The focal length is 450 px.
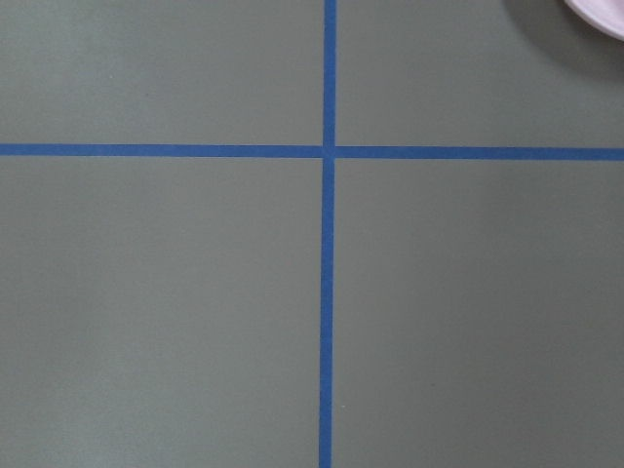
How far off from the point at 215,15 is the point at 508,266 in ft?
1.03

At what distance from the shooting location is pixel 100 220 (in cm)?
37.6

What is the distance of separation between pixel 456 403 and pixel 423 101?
0.24m

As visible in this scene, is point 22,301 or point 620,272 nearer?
point 620,272

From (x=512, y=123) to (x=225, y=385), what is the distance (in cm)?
31.2

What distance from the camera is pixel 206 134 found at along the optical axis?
0.37 metres

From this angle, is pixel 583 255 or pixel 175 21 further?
pixel 175 21

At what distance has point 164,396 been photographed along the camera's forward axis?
0.37m

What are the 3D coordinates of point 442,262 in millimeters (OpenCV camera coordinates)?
(104, 21, 360)

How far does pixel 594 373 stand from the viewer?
351 mm

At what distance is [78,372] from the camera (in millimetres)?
373

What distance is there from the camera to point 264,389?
36.5 centimetres

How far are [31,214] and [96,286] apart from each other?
0.08 meters

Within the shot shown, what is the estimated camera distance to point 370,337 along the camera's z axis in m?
0.36

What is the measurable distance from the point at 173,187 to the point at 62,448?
23.3 cm

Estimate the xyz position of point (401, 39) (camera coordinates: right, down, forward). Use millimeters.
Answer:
(73, -160, 368)

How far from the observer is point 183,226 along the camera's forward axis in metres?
0.37

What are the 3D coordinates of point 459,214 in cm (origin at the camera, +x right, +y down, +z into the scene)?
(11.8, -1.8, 36.1)

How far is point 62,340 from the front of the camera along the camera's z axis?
0.37m

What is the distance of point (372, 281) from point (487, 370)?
0.11 m
